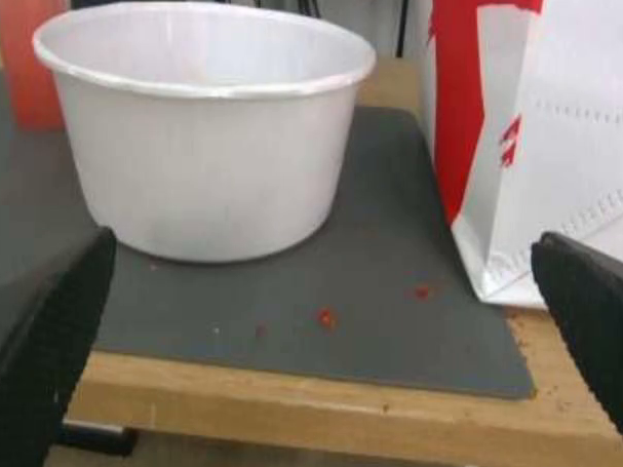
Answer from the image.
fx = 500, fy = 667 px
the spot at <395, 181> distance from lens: 457 mm
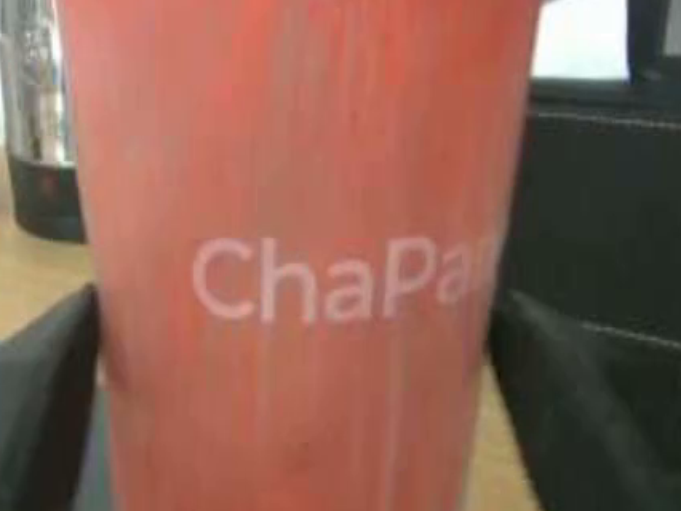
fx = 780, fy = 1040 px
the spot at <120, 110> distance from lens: 101 mm
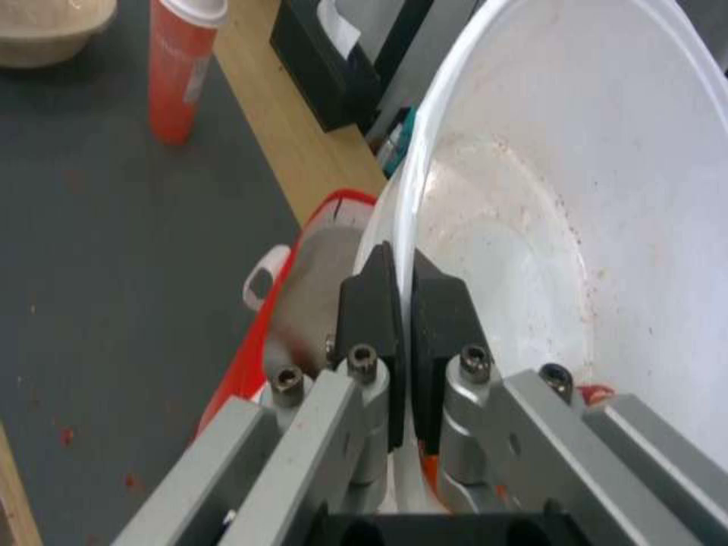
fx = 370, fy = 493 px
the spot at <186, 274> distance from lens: 491 mm
